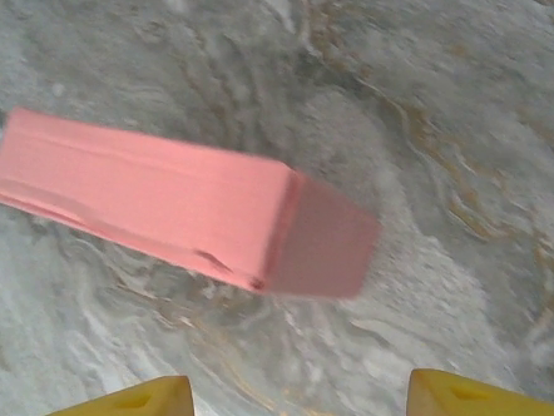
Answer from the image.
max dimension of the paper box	17.8 cm.
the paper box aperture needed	4.2 cm.
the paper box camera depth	17.5 cm.
